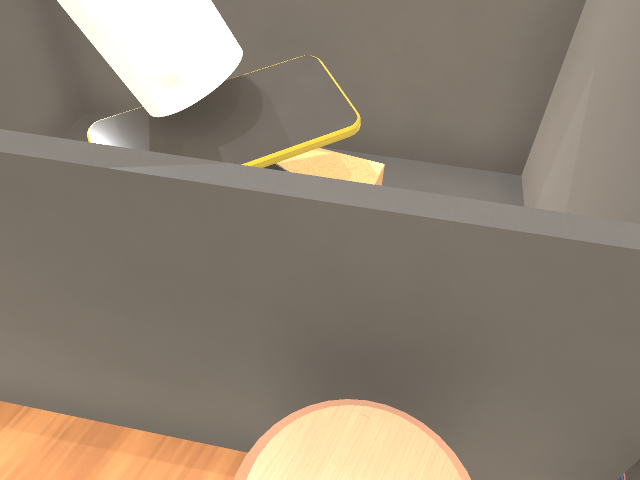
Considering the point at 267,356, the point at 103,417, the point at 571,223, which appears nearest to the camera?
the point at 571,223

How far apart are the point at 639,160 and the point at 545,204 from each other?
12.5 cm

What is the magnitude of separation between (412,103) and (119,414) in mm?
279

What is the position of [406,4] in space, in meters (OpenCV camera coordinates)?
(0.055, -0.150, 0.352)

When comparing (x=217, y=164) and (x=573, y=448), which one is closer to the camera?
(x=217, y=164)

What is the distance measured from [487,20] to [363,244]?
257mm

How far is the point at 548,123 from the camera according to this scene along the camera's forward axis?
0.37 m

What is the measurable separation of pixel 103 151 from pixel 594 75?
25.5 cm

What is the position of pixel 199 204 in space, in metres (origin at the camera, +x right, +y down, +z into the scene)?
(-0.034, -0.010, 0.156)

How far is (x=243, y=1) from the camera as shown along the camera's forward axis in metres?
0.37

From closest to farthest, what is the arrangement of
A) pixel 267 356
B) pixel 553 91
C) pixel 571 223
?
1. pixel 571 223
2. pixel 267 356
3. pixel 553 91

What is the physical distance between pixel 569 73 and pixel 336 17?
0.15m

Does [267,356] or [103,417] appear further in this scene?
[103,417]

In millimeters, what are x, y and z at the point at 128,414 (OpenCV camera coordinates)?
(-92, 84, 266)

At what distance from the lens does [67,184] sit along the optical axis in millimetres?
160

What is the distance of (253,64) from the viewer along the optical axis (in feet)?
1.32

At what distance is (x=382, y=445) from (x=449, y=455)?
0.060 ft

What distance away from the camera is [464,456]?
9.05 inches

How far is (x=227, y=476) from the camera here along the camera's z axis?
26.2cm

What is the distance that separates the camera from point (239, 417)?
0.805 feet

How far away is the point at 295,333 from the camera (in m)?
0.19

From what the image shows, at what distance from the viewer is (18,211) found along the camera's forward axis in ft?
0.57

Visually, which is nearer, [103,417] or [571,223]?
[571,223]
